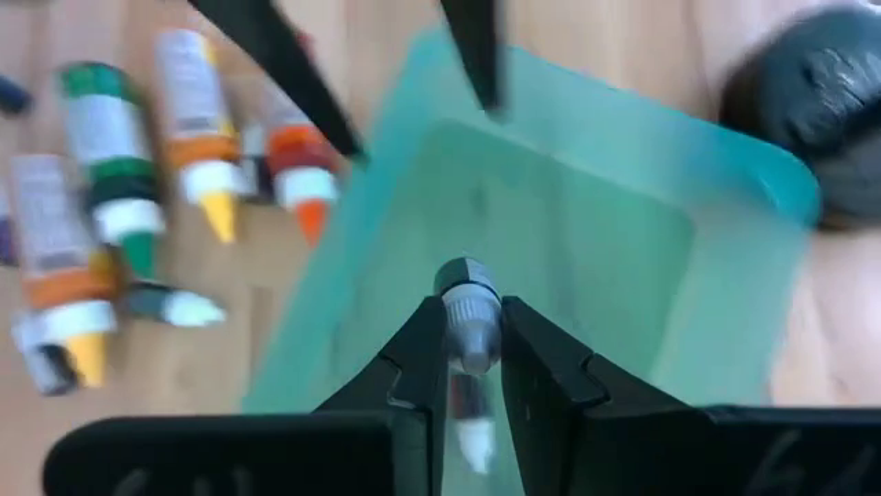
Query: Smaller in real life: the white cap at column 127, row 215 or the small bottle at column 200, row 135? Format: JSON
Result: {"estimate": "white cap"}
Query: Seen from the wrist camera, is moving the teal tray at column 631, row 214 toward the white cap at column 127, row 215 a move to the right or to the left? Format: JSON
Result: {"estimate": "left"}
Query: In the photo, compared with the small bottle, is the teal tray at column 631, row 214 down or up? Format: JSON
Result: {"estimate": "down"}
Query: Is the small bottle on the right-hand or left-hand side of the teal tray at column 631, row 214 in this picture? Format: JSON
Result: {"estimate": "left"}
Query: Direction in the image for moving the small bottle to the white cap at column 127, row 215? Answer up or down. Format: JSON
Result: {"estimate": "down"}
